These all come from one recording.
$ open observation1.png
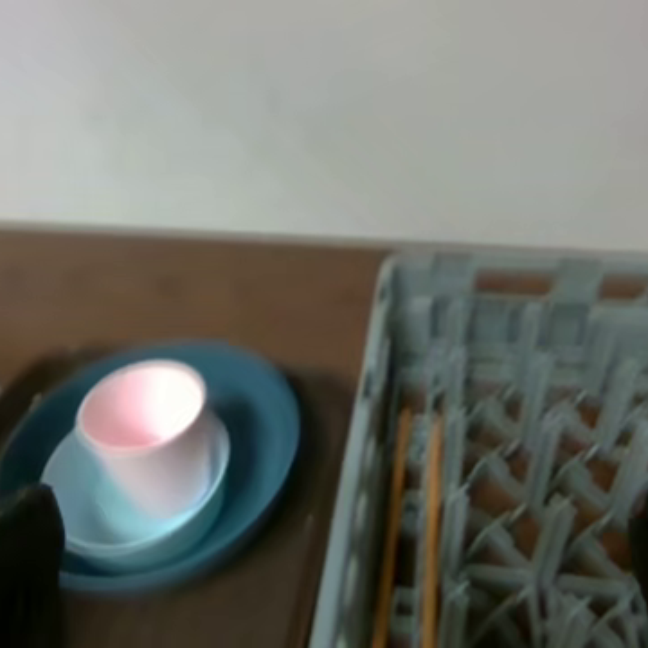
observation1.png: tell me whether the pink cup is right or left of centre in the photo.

left

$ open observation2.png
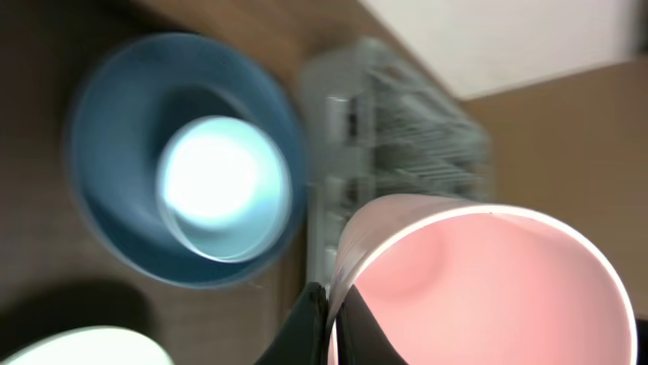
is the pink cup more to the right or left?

right

